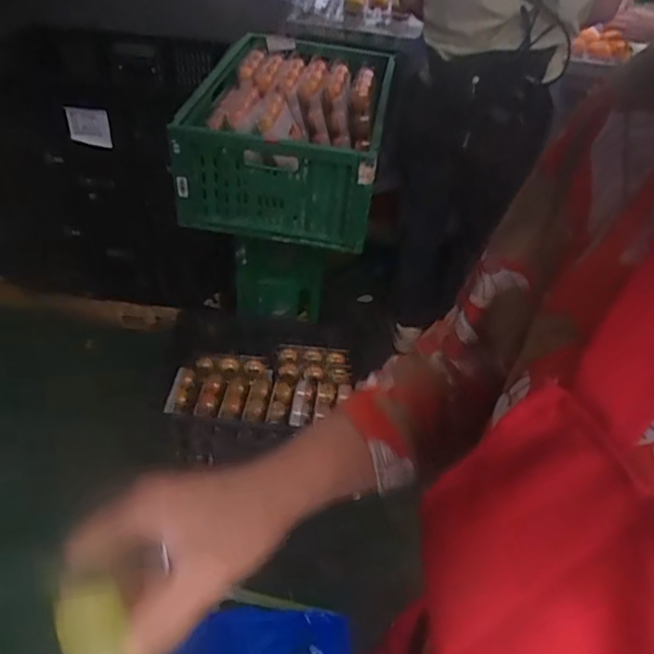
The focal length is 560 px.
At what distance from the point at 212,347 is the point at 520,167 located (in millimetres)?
877

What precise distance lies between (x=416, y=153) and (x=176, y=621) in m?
1.172

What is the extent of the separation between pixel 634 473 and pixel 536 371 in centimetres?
5.9

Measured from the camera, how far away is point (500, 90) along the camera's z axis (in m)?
1.152

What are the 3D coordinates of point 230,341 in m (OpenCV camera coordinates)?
(-0.248, 0.037, 1.451)

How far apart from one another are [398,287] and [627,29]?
94.6 centimetres

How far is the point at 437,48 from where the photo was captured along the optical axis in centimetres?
115.9

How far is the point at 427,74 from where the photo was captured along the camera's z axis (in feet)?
3.869

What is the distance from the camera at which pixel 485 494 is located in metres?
0.224

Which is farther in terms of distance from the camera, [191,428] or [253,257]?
[253,257]

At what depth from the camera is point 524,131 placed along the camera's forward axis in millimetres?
1222

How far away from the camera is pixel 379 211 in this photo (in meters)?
1.714

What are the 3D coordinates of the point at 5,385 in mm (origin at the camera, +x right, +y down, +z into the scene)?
(-811, 149, 1414)

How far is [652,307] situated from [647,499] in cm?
5.9

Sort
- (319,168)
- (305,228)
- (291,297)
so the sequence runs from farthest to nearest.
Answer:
(291,297) > (305,228) > (319,168)

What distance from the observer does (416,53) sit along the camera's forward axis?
123.4 centimetres

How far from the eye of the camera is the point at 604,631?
0.565 ft

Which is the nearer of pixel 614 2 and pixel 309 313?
pixel 614 2

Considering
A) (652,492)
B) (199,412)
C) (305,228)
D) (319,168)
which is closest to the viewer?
(652,492)

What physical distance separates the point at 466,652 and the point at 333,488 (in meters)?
0.130

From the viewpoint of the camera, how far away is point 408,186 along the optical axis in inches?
51.35

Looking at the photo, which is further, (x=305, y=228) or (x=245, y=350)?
(x=245, y=350)

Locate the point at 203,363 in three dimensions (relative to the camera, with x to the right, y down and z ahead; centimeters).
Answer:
(-30.5, 9.1, 138.9)
